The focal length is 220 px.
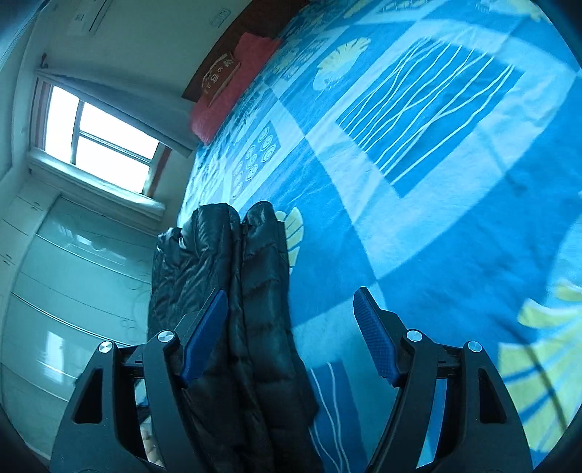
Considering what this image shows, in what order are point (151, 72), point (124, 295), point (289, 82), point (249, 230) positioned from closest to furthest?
point (249, 230), point (289, 82), point (151, 72), point (124, 295)

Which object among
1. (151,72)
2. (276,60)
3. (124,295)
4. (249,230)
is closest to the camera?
(249,230)

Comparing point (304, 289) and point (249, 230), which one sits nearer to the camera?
point (304, 289)

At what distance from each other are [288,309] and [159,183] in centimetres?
219.8

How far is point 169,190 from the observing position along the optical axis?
196.0 cm

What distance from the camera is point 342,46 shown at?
29.4 cm

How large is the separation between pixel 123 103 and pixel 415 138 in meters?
1.97

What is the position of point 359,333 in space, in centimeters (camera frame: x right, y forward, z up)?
(4.5, 13.5, -6.5)

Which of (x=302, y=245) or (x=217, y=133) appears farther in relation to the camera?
(x=217, y=133)

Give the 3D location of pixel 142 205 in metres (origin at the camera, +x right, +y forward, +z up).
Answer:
(-1.495, 1.878, 0.310)

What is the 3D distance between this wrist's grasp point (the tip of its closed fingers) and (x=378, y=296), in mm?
54

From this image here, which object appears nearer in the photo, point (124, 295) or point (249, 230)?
point (249, 230)

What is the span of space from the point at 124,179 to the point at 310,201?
2.50 metres

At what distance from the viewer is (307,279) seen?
0.637 feet

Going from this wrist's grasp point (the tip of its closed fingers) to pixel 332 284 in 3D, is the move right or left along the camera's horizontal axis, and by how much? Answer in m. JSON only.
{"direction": "right", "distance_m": 0.030}

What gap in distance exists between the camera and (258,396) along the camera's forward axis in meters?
0.13

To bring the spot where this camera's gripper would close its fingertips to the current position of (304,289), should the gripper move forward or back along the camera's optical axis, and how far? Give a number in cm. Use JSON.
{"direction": "forward", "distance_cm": 6.4}

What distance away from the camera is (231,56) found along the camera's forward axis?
1.03 metres

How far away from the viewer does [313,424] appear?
127mm

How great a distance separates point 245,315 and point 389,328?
12.0 cm

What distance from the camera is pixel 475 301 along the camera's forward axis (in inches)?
3.19

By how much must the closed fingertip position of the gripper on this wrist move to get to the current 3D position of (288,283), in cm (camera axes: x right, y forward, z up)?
(-0.5, 8.4, -0.9)

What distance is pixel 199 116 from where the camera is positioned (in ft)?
4.05

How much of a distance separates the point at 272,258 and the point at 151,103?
1.80 metres

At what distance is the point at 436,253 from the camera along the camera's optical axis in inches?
4.28

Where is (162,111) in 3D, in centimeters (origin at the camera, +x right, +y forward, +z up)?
(-99.1, 131.8, 95.3)

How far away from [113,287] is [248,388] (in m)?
2.31
